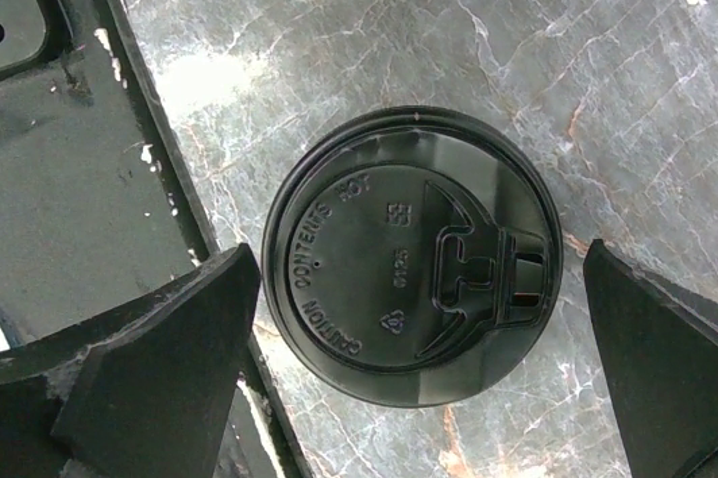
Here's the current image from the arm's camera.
How wide must the gripper open to fit around the round black plastic lid near x=410, y=242? approximately 7.9 cm
camera to the round black plastic lid near x=410, y=242 distance pls approximately 14.8 cm
